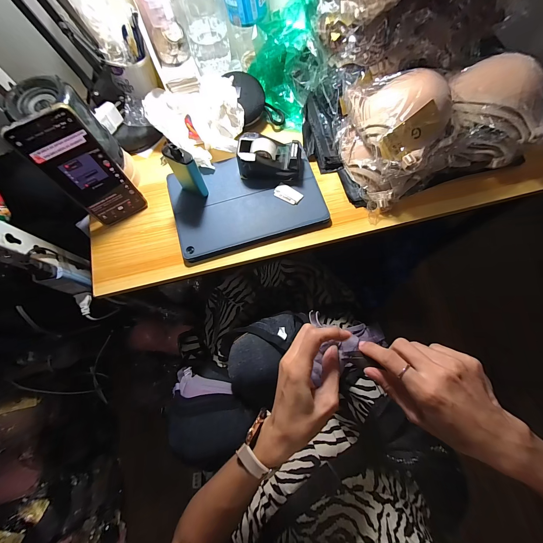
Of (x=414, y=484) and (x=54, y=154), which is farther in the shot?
(x=414, y=484)

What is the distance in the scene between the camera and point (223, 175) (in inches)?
16.82

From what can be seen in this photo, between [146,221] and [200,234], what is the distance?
0.330ft

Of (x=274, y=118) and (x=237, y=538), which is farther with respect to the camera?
(x=274, y=118)

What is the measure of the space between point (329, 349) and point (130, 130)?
47.6 centimetres

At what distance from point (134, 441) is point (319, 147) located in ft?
3.46

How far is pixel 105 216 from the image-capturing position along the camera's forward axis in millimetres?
397

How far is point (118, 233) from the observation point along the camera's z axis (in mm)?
409

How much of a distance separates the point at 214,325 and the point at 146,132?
397 mm

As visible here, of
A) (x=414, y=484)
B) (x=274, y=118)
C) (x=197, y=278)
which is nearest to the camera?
(x=414, y=484)

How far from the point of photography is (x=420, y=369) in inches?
9.32

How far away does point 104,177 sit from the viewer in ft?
1.16

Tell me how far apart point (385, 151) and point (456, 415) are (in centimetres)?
31.7

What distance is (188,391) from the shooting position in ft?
1.42

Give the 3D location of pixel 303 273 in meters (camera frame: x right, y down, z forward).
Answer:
(0.075, 0.004, 0.594)

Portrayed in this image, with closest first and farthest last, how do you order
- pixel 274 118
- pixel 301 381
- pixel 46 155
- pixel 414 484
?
1. pixel 301 381
2. pixel 46 155
3. pixel 414 484
4. pixel 274 118

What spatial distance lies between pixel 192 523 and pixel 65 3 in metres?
0.64

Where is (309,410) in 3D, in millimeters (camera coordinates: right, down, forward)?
(36, 131, 237)

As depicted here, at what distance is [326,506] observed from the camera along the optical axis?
0.32 metres

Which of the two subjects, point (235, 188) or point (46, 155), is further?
point (235, 188)

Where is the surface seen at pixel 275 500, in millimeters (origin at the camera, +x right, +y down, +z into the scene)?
(6, 321, 353)

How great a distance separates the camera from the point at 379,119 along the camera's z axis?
1.117 ft

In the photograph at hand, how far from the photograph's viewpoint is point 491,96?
0.34 meters
